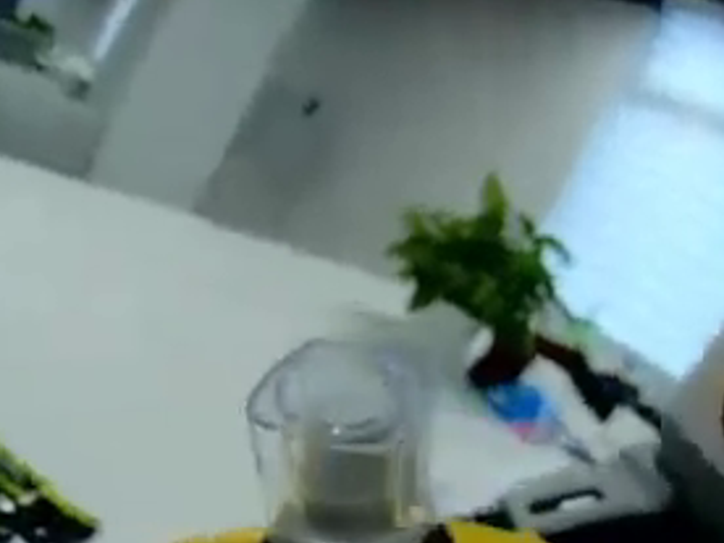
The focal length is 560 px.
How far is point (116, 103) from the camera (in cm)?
245.6
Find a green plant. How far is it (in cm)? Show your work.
Location: (478, 263)
Endpoints: (405, 222), (551, 282)
Size in pixels = √((551 - 405)² + (282 - 222)²) = 158 px
Physical size ≈ 32.7 cm
Depth = focal length × physical size / size in pixels = 560 × 32.7 / 158 = 115.9 cm
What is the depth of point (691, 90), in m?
2.077
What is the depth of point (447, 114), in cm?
276.1
